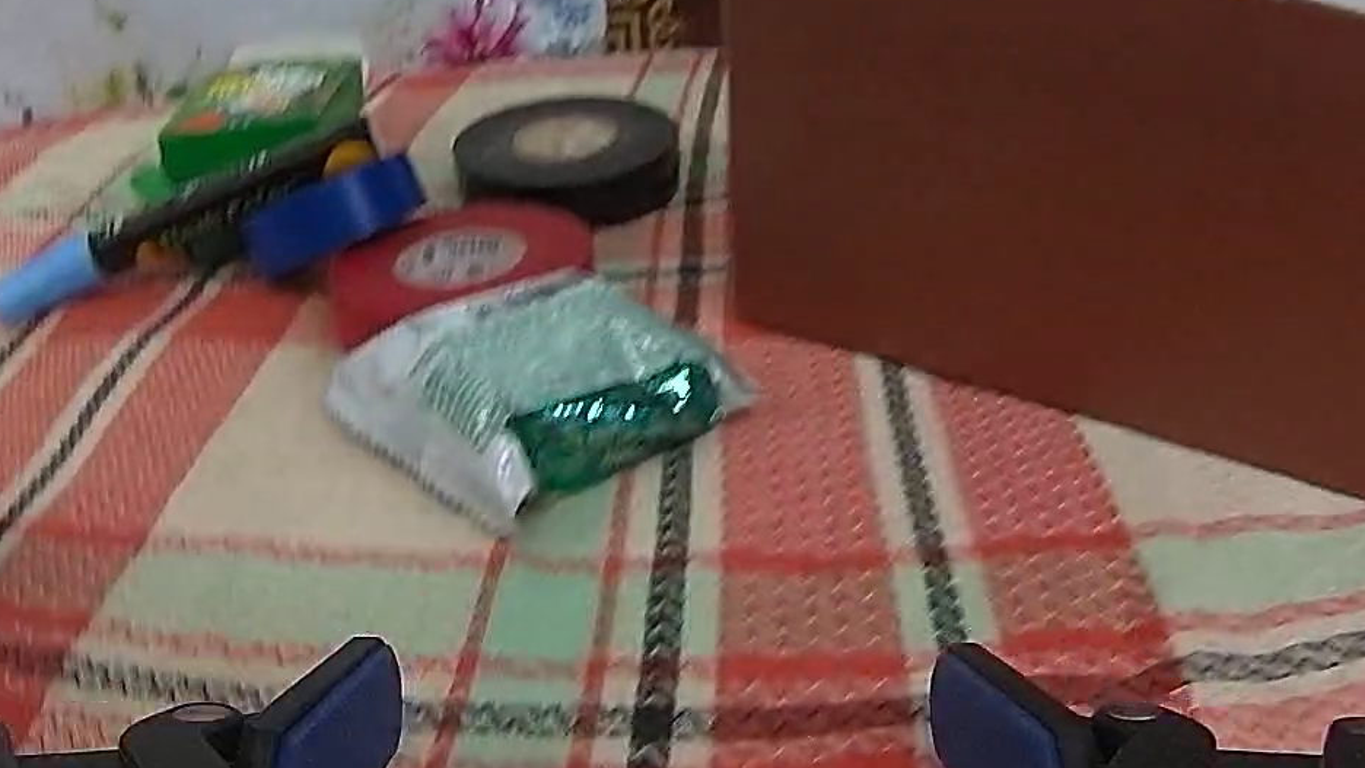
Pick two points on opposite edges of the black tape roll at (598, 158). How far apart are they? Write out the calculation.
Real size ≈ 7.1 cm
Edge pixels: (455, 161), (680, 161)
Apparent size = 680 - 455 = 225 px
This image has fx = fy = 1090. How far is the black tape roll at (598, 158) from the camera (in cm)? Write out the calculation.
Distance from the camera = focal length * real size / apparent size = 1090 * 7.1 / 225 = 34.4 cm
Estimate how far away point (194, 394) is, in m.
0.247
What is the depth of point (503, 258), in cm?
27.4
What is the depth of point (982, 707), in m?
0.115
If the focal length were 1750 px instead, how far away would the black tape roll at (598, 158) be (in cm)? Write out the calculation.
Distance from the camera = focal length * real size / apparent size = 1750 * 7.1 / 225 = 55.2 cm
